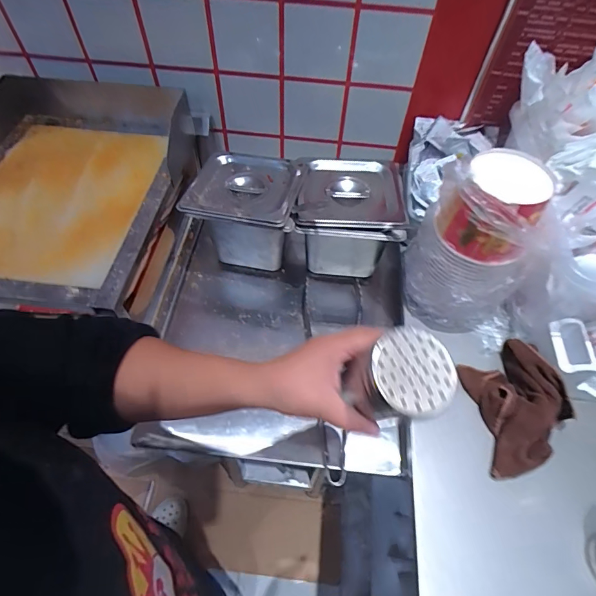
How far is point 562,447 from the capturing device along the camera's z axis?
0.520 metres

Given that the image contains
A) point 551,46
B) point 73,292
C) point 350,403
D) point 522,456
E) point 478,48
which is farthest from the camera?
point 478,48

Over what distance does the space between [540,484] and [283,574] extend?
893mm

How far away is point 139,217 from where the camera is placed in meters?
0.624

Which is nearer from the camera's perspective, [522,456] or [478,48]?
[522,456]

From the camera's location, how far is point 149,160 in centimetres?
70.7

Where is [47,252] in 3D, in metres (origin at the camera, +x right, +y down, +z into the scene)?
(-0.383, -0.069, 0.601)

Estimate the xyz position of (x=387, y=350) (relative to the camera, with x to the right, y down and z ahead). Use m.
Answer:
(0.063, 0.037, 0.275)

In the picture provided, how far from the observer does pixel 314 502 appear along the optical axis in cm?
121.1

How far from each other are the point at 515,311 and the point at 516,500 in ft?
0.842

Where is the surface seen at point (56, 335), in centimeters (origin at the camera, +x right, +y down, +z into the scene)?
(-22.1, 3.5, 36.1)

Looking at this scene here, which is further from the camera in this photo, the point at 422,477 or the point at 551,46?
the point at 551,46

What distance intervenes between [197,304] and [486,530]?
1.777ft

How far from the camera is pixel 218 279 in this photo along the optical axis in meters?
0.725

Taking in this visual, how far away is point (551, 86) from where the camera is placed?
1.864 feet

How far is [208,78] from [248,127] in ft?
0.416

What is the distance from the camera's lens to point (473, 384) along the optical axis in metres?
0.547

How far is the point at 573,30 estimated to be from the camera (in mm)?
581

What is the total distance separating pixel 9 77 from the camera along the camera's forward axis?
0.730 m

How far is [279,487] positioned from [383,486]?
1.758 ft

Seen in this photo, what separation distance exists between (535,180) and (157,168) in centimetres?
57.6

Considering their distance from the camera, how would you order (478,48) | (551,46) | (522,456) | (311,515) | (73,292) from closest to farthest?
(522,456) < (73,292) < (551,46) < (478,48) < (311,515)

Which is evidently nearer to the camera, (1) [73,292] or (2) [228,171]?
(1) [73,292]
